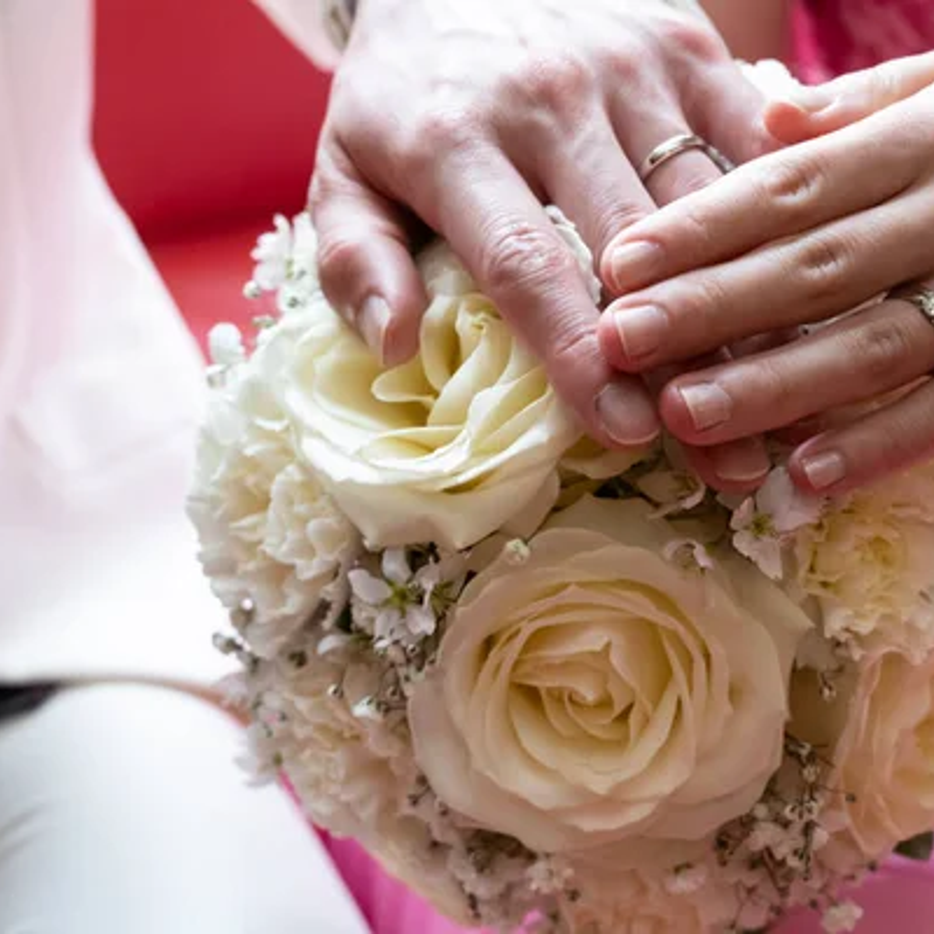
the cream rose seen at <605, 685>, width Answer: around 82 millimeters
What's the z-distance of the cream rose seen at <605, 685> from the camera? Answer: around 456 millimeters
